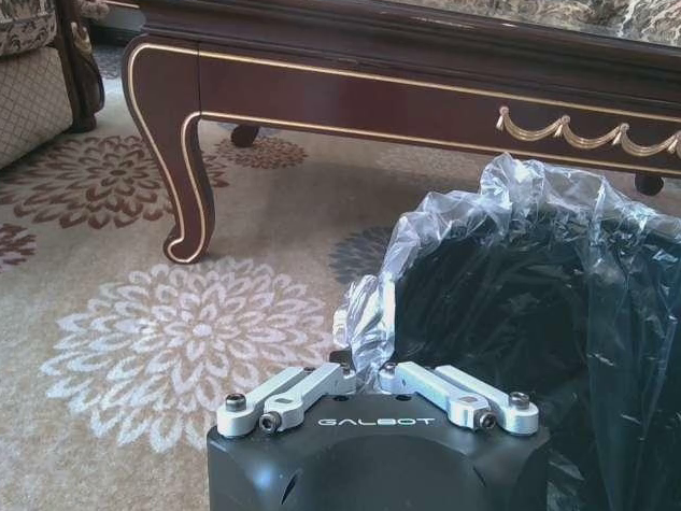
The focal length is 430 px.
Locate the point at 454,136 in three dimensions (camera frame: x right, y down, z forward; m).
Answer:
(0.199, -0.208, 0.739)

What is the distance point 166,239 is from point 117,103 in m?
1.062

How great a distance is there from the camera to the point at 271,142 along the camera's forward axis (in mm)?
1517

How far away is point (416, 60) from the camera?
2.178 ft

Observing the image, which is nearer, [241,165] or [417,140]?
[417,140]

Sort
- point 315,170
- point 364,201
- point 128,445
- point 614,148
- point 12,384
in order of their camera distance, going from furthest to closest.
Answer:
point 315,170
point 364,201
point 614,148
point 12,384
point 128,445

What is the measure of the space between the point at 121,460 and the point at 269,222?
640 mm

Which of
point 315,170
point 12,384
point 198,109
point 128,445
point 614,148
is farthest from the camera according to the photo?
point 315,170

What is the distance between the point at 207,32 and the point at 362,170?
2.740ft

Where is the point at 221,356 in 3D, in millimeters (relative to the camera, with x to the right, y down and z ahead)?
(-193, 164, 682)

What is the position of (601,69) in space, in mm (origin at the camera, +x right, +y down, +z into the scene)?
(417, -297, 673)

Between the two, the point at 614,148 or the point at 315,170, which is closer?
the point at 614,148

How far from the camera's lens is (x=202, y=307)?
0.772m

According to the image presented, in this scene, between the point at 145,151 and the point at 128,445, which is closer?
the point at 128,445

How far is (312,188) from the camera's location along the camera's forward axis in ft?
4.100

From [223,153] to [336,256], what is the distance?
0.645 metres

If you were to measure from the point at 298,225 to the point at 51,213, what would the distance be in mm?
562

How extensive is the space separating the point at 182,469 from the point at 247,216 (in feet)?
2.132

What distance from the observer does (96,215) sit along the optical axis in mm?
974

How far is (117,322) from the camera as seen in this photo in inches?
28.03

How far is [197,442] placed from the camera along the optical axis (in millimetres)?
555

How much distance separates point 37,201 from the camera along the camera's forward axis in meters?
0.986

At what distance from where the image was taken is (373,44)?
647mm
